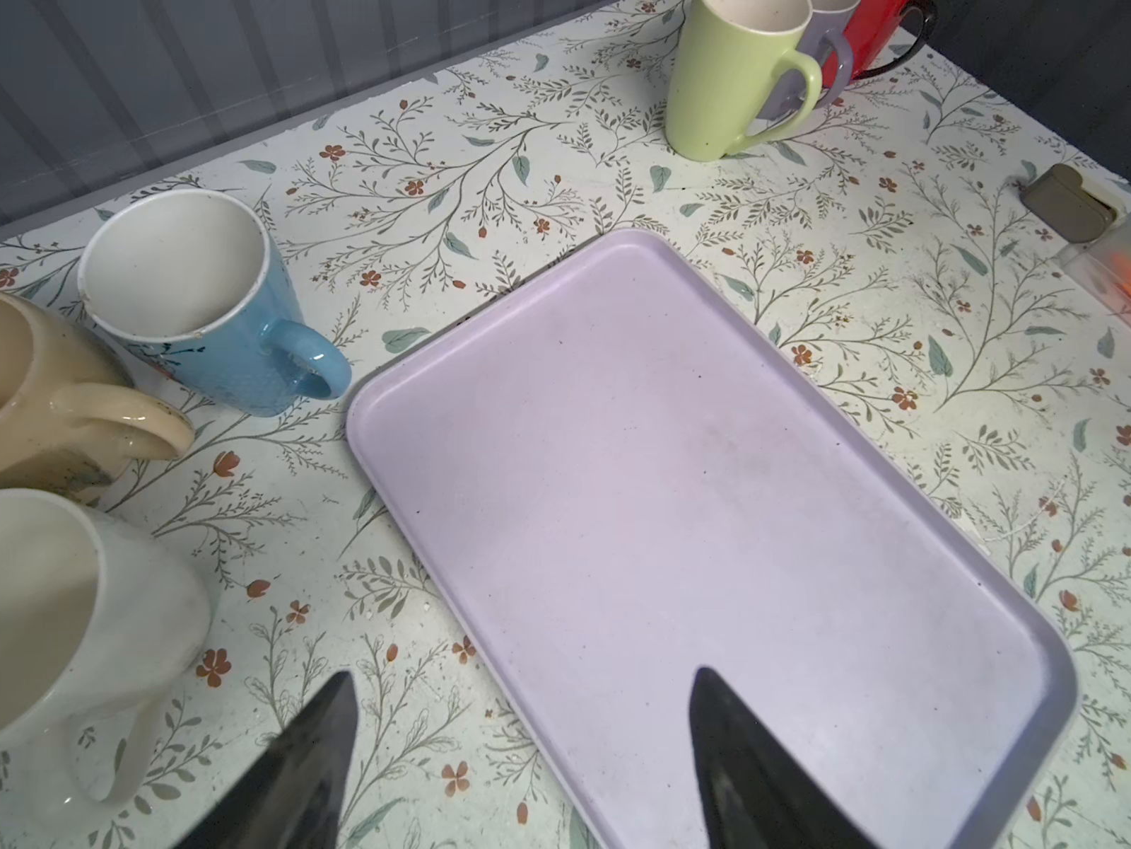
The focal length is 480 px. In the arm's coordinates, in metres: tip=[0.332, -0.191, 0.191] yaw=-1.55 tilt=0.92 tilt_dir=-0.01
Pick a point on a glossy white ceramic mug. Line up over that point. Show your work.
Glossy white ceramic mug: pixel (24, 617)
Spot straight below the gripper: (506, 683)
Gap right in the image ≈ -0.212 m
Gap up in the image ≈ 0.027 m
Image right, in the arm's axes = (cos(yaw), sin(yaw)) = (cos(-1.55), sin(-1.55)) = (0.021, -1.000)
Image up, in the arm's axes = (-sin(yaw), cos(yaw)) = (1.000, 0.021)
Move = gap right · image right + gap up · image up = -0.212 · (0.021, -1.000) + 0.027 · (1.000, 0.021) = (0.023, 0.213) m
Goal = tip + move = (0.332, -0.191) + (0.023, 0.213) = (0.355, 0.022) m
Distance to move = √(0.023² + 0.213²) = 0.214 m
Lined up before the move (within 0.02 m)? 0.214 ≥ 0.02, so no
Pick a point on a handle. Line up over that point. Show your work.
Handle: pixel (326, 378)
Spot straight below the gripper: (506, 683)
Gap right in the image ≈ -0.088 m
Gap up in the image ≈ 0.126 m
Image right, in the arm's axes = (cos(yaw), sin(yaw)) = (cos(-1.55), sin(-1.55)) = (0.021, -1.000)
Image up, in the arm's axes = (-sin(yaw), cos(yaw)) = (1.000, 0.021)
Move = gap right · image right + gap up · image up = -0.088 · (0.021, -1.000) + 0.126 · (1.000, 0.021) = (0.124, 0.091) m
Goal = tip + move = (0.332, -0.191) + (0.124, 0.091) = (0.456, -0.100) m
Distance to move = √(0.124² + 0.091²) = 0.154 m
Lined up before the move (within 0.02 m)? 0.154 ≥ 0.02, so no
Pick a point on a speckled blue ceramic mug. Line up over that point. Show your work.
Speckled blue ceramic mug: pixel (184, 284)
Spot straight below the gripper: (506, 683)
Gap right in the image ≈ -0.178 m
Gap up in the image ≈ 0.186 m
Image right, in the arm's axes = (cos(yaw), sin(yaw)) = (cos(-1.55), sin(-1.55)) = (0.021, -1.000)
Image up, in the arm's axes = (-sin(yaw), cos(yaw)) = (1.000, 0.021)
Move = gap right · image right + gap up · image up = -0.178 · (0.021, -1.000) + 0.186 · (1.000, 0.021) = (0.182, 0.182) m
Goal = tip + move = (0.332, -0.191) + (0.182, 0.182) = (0.514, -0.009) m
Distance to move = √(0.182² + 0.182²) = 0.257 m
Lined up before the move (within 0.02 m)? 0.257 ≥ 0.02, so no
